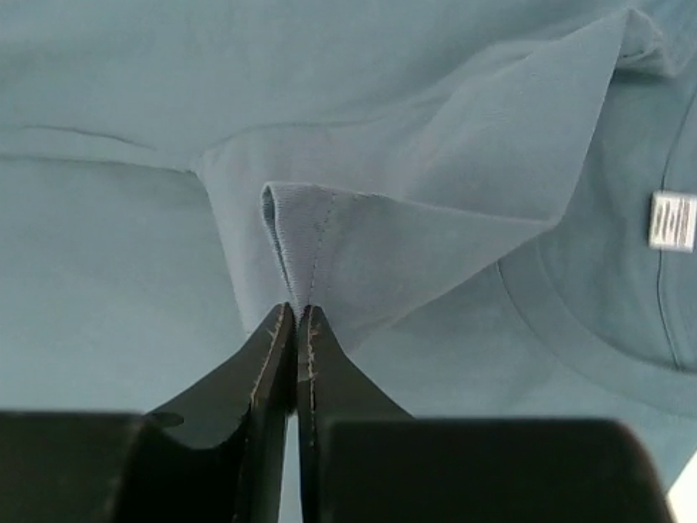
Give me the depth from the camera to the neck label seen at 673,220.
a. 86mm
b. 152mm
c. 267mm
c. 267mm

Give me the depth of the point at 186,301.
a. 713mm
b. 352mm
b. 352mm

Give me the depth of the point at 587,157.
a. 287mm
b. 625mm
a. 287mm

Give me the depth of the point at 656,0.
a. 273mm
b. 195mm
a. 273mm

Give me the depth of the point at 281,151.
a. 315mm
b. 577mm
a. 315mm

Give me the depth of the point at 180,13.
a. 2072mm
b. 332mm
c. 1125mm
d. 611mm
b. 332mm

